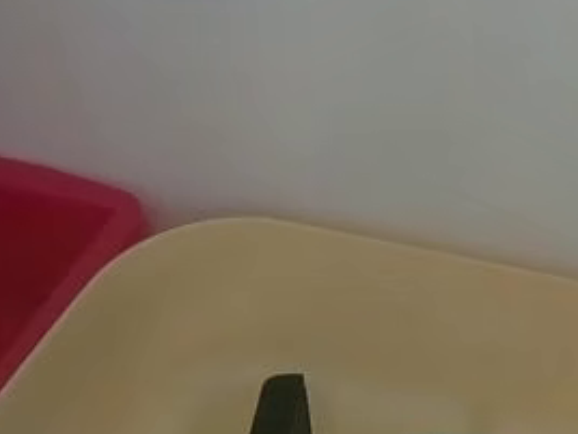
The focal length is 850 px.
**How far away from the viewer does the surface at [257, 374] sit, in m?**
~0.35 meters

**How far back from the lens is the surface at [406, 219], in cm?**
~31 centimeters

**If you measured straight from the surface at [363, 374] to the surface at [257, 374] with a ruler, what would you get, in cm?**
~4 centimeters

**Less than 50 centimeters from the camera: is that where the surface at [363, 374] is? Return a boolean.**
True

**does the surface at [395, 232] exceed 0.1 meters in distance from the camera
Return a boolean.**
True

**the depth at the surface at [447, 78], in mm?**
~270 millimeters

